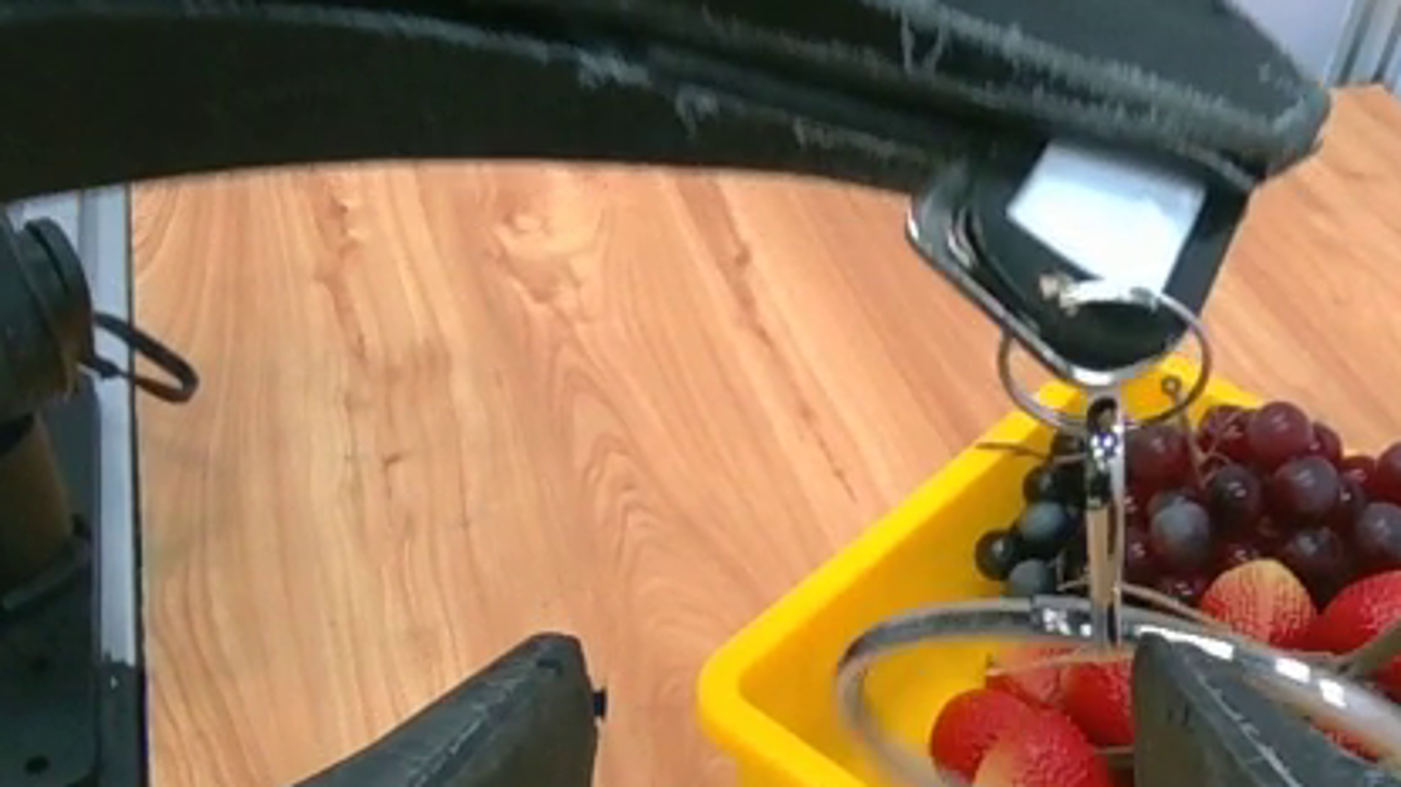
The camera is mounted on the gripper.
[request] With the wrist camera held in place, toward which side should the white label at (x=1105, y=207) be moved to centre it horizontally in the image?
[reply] left
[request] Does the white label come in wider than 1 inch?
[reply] nope
